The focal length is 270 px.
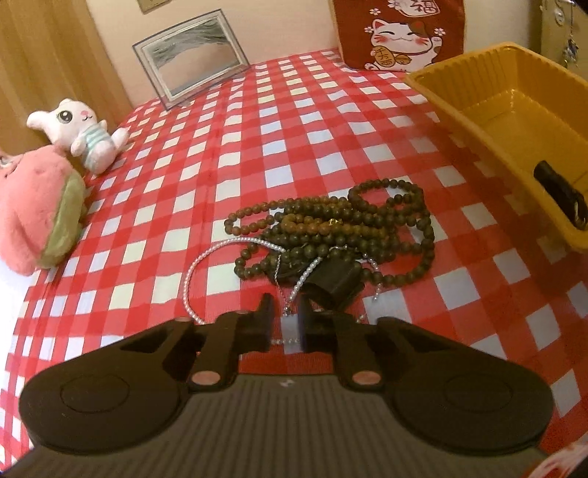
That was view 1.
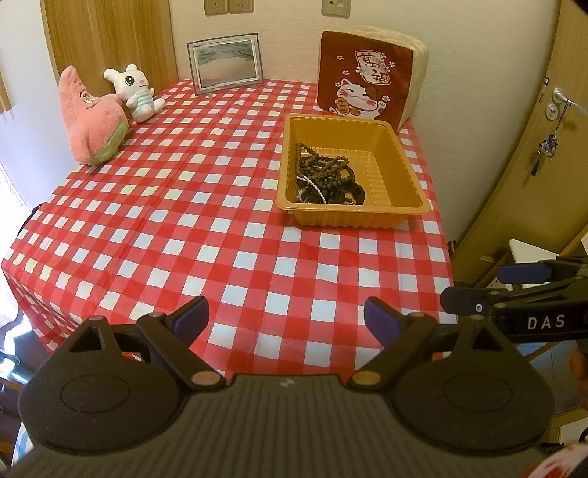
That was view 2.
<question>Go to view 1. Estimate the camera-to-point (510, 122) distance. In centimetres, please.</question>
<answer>23.4</answer>
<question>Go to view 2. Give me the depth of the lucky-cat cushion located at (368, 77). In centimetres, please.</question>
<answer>53.7</answer>
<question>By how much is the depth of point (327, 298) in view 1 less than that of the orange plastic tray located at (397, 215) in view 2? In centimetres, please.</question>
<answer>20.7</answer>
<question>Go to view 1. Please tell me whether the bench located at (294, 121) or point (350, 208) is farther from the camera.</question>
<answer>bench located at (294, 121)</answer>
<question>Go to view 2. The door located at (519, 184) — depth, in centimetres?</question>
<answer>69.6</answer>
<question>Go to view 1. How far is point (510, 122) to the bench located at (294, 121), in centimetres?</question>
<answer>28.9</answer>
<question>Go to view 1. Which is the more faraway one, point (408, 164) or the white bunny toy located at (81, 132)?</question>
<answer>white bunny toy located at (81, 132)</answer>
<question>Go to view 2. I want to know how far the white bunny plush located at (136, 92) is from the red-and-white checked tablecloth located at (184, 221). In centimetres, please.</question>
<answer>44.7</answer>
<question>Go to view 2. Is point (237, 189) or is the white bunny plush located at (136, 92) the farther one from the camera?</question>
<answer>white bunny plush located at (136, 92)</answer>
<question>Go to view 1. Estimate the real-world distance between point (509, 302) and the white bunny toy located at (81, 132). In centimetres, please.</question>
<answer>56.6</answer>
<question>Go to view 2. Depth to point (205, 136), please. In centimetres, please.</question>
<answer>57.1</answer>
